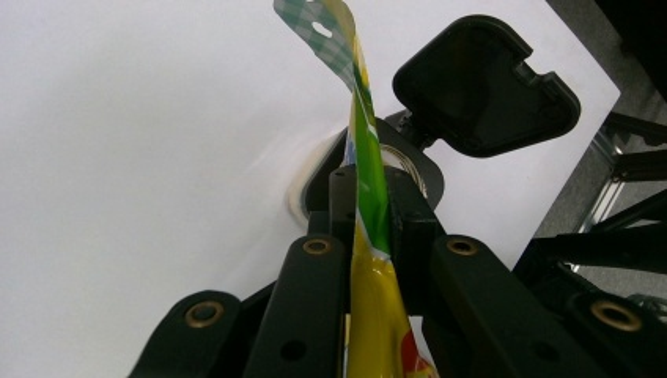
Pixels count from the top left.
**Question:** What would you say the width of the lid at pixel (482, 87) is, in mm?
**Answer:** Approximately 71 mm.

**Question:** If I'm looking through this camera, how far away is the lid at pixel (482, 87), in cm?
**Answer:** Approximately 15.8 cm.

